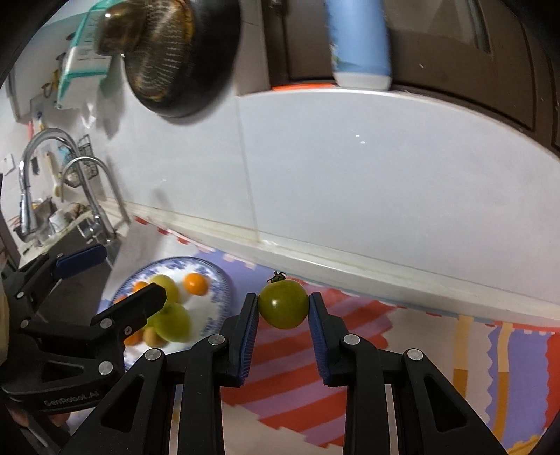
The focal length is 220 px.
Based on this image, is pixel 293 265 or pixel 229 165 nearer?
pixel 229 165

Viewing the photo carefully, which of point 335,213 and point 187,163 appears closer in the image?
point 335,213

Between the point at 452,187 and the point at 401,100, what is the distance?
9.2 centimetres

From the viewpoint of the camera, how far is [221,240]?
340 millimetres

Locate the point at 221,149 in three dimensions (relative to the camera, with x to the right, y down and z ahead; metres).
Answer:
(-0.078, -0.117, 0.251)

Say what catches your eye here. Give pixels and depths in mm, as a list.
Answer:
- green tomato (284, 303): 110 mm

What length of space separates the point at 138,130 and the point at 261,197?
29.1 cm

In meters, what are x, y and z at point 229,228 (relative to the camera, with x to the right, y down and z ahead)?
(-0.085, -0.021, 0.333)

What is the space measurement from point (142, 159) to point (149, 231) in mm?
149

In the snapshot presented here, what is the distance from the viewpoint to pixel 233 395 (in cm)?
18.0

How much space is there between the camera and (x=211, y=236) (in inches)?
13.72

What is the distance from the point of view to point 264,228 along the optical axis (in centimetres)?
30.1

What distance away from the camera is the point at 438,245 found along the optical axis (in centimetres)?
19.2

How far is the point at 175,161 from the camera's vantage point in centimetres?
30.3

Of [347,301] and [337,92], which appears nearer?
[337,92]

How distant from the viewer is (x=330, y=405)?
166mm

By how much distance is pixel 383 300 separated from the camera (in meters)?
0.25

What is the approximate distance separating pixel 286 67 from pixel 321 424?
404 mm
